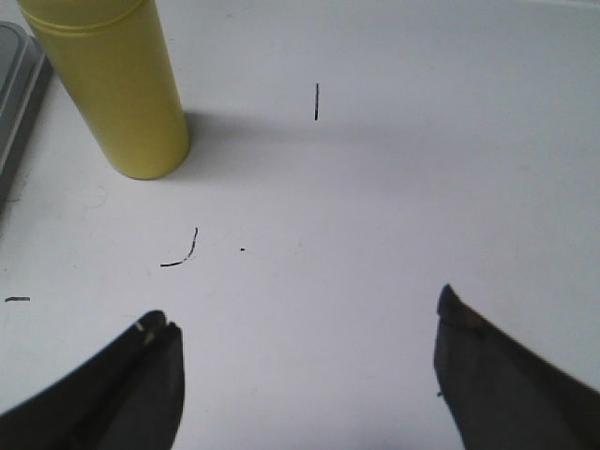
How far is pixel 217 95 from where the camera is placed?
384 millimetres

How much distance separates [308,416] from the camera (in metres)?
0.284

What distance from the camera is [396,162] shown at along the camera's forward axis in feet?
1.210

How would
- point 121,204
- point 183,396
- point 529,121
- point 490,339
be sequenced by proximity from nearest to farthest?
point 490,339
point 183,396
point 121,204
point 529,121

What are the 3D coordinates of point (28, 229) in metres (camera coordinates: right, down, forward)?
(-0.186, 0.010, 0.323)

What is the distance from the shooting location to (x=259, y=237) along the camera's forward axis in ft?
1.091

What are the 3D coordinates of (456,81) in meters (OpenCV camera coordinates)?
(0.140, -0.117, 0.410)

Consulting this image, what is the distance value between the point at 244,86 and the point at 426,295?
22.3 cm

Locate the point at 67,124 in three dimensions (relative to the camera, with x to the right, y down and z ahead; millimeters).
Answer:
(-178, -70, 362)

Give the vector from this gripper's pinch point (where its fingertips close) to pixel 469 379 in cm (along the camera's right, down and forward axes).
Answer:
(3.2, 0.2, -2.1)

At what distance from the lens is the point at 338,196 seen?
1.154 ft

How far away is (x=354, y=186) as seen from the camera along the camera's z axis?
0.357 metres

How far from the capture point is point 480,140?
383 mm

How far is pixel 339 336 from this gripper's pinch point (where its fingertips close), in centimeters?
19.8

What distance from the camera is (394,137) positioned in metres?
0.379

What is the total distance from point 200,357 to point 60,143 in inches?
7.72

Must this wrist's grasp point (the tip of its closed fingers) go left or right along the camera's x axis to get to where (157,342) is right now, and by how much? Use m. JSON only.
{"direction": "left", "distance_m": 0.033}

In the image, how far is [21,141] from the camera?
1.130ft

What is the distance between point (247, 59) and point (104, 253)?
0.203 m

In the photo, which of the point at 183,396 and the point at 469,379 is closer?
the point at 469,379

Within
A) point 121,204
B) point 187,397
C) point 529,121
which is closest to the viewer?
point 187,397

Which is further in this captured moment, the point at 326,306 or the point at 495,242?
the point at 495,242

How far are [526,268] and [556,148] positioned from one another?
4.57 inches

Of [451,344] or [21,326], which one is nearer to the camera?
[451,344]

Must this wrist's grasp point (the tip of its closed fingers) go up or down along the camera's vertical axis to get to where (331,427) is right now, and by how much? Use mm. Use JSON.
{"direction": "down", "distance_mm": 97}

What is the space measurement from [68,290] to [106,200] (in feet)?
0.224

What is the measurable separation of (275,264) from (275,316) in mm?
36
